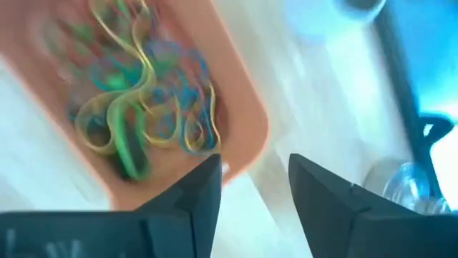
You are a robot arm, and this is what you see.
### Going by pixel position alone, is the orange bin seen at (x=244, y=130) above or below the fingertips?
Above

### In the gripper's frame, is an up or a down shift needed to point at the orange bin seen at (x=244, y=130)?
Down

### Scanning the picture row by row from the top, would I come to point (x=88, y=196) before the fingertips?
No

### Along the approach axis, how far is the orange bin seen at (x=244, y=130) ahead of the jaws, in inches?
About 4.1 inches

